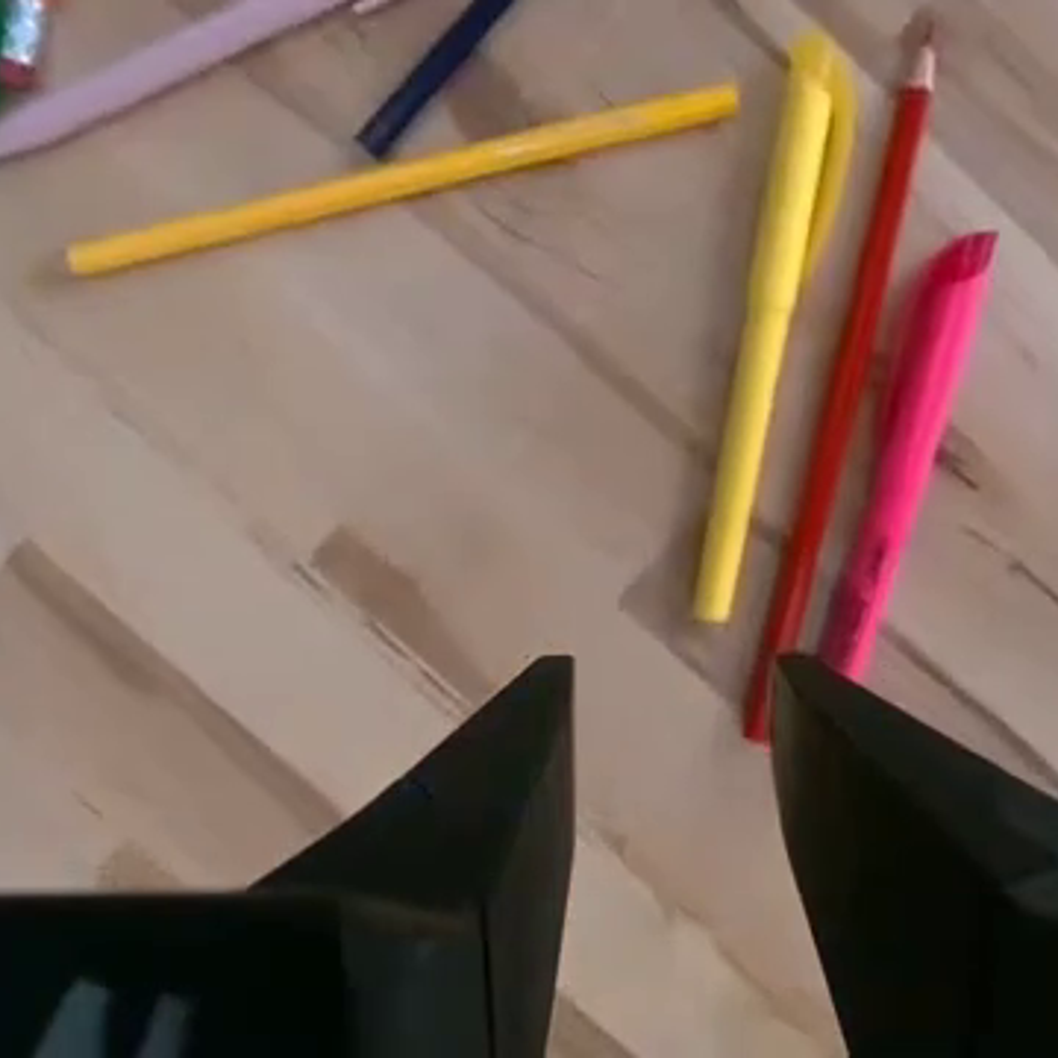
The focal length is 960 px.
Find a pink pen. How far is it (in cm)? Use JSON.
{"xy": [924, 377], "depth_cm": 22.2}
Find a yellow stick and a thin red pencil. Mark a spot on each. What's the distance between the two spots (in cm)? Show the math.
Yellow stick: at (665, 116), depth ~ 21.9 cm
Thin red pencil: at (912, 101), depth ~ 21.9 cm
Gap in the image plane ~ 5.7 cm
Depth gap = 21.9 - 21.9 = 0.0 cm
Distance = sqrt(gap in the image plane**2 + depth gap**2) = sqrt(5.7**2 + 0.0**2) = 5.7 cm
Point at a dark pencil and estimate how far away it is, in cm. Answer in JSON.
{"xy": [454, 45], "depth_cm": 21.7}
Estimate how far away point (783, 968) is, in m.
0.252
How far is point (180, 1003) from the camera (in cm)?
3.5
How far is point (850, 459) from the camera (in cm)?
23.4
